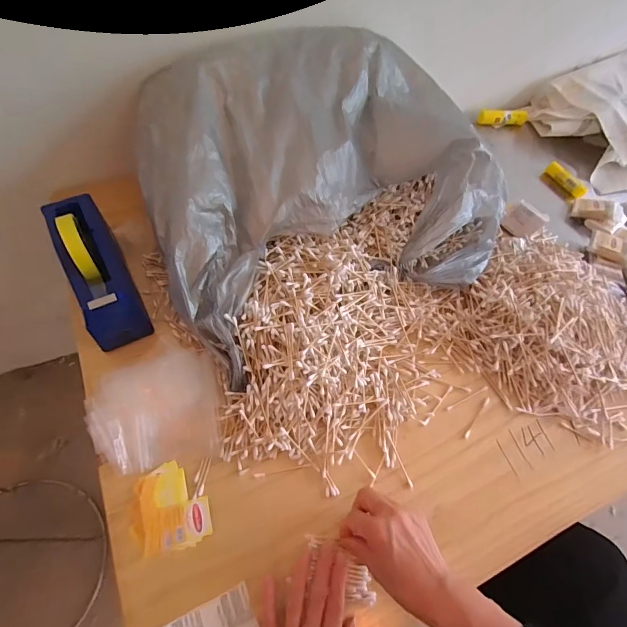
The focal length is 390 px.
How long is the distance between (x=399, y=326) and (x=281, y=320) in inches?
7.01

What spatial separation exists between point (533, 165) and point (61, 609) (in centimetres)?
144.2

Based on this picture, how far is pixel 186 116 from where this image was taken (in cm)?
50.6

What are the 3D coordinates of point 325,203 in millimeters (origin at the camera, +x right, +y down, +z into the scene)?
(16, -152, 536)

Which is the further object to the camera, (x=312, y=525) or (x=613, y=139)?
(x=613, y=139)

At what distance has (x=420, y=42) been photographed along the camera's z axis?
144.2 cm

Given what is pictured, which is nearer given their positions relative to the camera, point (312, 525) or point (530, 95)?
point (312, 525)

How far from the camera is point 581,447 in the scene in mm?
498

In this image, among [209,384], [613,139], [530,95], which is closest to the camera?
[209,384]

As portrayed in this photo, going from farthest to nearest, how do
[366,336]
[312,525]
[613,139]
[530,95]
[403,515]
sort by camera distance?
1. [530,95]
2. [613,139]
3. [366,336]
4. [312,525]
5. [403,515]

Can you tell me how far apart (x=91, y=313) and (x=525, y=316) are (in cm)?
56.5

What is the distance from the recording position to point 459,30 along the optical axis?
4.469 ft

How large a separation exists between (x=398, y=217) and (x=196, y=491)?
494 mm

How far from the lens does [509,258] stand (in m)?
0.629

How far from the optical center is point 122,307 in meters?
0.486

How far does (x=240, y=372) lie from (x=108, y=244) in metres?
0.247

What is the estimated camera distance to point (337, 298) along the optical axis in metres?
0.527

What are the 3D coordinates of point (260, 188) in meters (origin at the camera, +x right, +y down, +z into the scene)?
(-0.071, -0.166, 0.517)

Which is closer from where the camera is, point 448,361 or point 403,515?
point 403,515

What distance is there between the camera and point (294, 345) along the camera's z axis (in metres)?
0.479

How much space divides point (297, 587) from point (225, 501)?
117 mm

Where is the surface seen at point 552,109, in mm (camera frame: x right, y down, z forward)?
(553, -473, 900)

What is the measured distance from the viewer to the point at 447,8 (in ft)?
4.421
